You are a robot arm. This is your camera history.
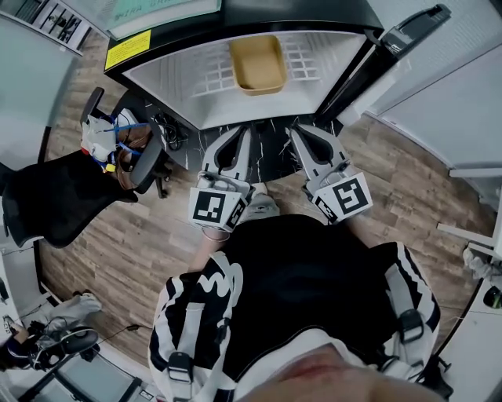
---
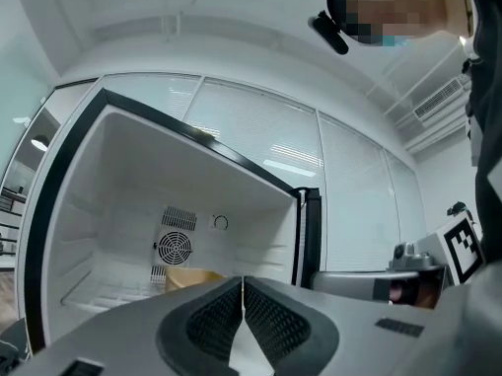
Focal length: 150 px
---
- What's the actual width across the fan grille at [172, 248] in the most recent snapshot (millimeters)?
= 85
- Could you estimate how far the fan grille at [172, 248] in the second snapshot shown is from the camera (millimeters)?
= 335
